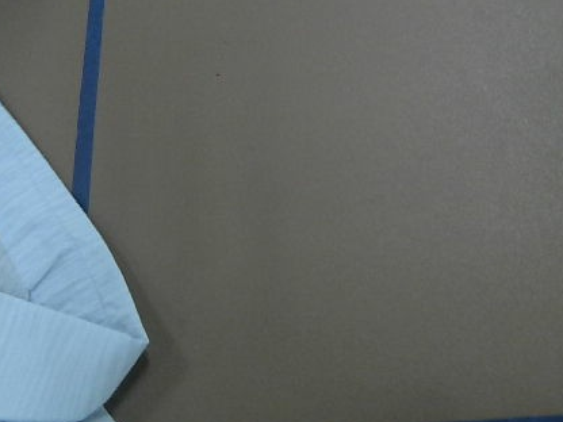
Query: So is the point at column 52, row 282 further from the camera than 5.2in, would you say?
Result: yes
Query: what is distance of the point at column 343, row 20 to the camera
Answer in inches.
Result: 13.0
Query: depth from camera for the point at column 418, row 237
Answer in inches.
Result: 10.9
